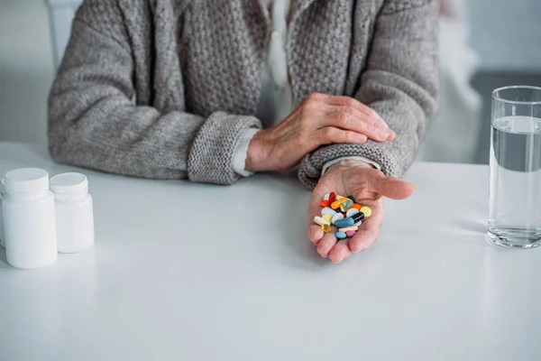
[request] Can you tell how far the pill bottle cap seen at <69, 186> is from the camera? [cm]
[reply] 128.0cm
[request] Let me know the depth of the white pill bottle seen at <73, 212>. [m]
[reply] 1.295m
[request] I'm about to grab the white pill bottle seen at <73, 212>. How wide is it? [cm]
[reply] 4.0cm
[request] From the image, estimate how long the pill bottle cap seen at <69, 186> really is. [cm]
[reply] 4.0cm
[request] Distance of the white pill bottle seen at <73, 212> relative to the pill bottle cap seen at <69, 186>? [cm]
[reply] 3.2cm
